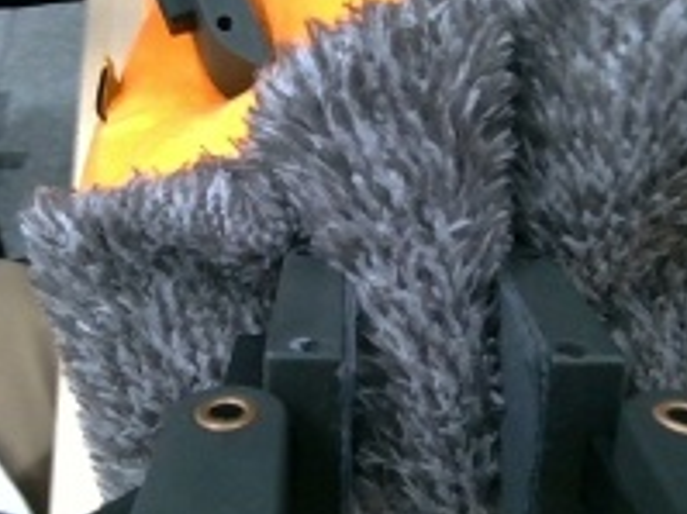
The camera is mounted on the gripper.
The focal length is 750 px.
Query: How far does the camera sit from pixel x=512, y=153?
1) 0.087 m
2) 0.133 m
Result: 1) 0.087 m
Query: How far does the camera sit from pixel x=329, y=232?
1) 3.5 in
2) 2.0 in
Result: 1) 3.5 in
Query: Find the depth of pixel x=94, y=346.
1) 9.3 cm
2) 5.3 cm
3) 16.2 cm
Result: 1) 9.3 cm
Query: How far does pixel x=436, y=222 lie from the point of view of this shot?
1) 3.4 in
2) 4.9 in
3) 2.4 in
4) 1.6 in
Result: 1) 3.4 in
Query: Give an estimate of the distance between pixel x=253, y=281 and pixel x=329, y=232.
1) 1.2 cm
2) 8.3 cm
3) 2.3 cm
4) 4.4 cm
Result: 1) 1.2 cm
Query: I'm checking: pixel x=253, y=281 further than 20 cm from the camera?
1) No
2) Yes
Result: 1) No
